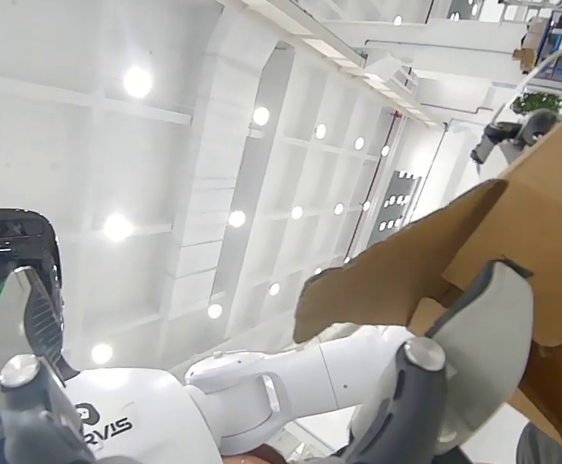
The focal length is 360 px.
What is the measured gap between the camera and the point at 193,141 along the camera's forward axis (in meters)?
4.120

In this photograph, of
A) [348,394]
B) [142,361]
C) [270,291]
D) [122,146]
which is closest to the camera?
[348,394]

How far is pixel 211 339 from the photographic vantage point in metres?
5.252

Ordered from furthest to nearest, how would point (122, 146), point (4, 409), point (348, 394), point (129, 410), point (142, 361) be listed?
point (142, 361) → point (122, 146) → point (348, 394) → point (129, 410) → point (4, 409)

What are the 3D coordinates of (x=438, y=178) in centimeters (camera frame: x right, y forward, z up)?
(250.8, 618.7, 85.5)

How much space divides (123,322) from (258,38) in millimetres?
3759

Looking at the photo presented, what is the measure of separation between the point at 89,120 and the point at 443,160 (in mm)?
5252

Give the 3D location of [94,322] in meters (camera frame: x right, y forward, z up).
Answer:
(-2.258, 4.019, -1.091)

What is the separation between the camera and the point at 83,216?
11.748ft

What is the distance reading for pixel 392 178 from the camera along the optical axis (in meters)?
6.746

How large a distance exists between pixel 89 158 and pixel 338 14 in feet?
12.128

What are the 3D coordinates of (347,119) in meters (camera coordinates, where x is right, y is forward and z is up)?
(0.996, 5.933, 1.771)

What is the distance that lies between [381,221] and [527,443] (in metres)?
6.433

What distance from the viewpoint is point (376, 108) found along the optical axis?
647.2cm

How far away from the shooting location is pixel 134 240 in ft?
13.408

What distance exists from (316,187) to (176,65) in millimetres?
2877

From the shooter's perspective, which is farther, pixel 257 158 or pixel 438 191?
pixel 438 191

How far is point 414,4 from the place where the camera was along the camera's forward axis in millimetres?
5779

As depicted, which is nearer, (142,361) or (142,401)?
(142,401)

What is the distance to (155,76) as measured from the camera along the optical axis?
3746 mm

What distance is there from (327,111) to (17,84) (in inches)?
157.28

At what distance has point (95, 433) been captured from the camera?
27.1 cm
